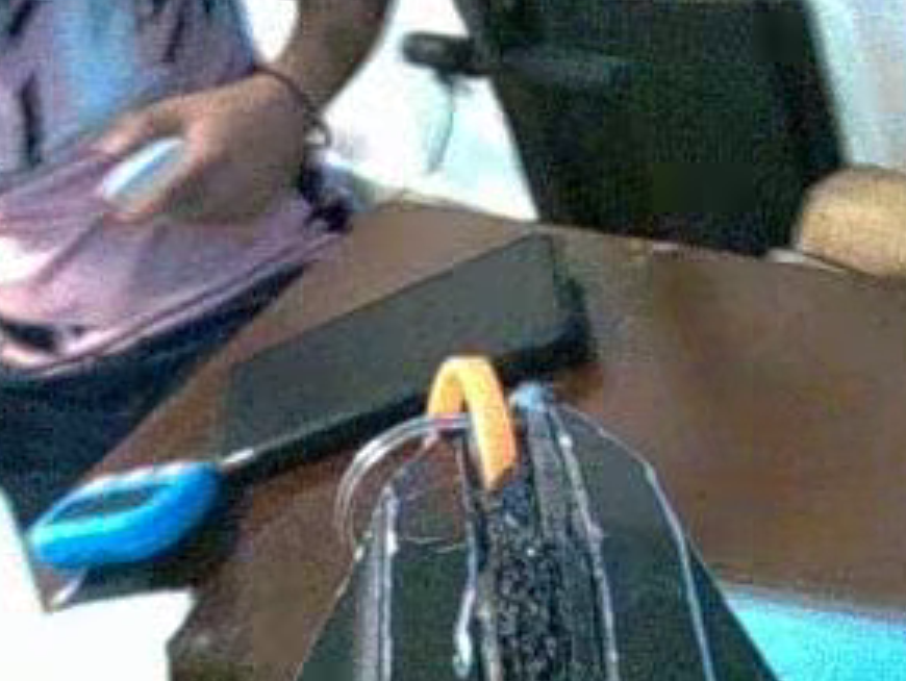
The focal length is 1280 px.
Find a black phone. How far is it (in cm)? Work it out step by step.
Location: (438, 313)
Edge pixels: (227, 417), (576, 290)
Span in the image = sqrt((576 - 227)^2 + (417 - 290)^2) = 371 px
Physical span: about 15.6 cm
Distance = focal length * physical span / span in the image = 1280 * 15.6 / 371 = 53.8 cm
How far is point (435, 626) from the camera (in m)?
0.08
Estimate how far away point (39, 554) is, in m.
0.50
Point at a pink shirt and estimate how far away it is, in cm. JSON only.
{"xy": [29, 242], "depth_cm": 98.8}
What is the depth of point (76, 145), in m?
0.95
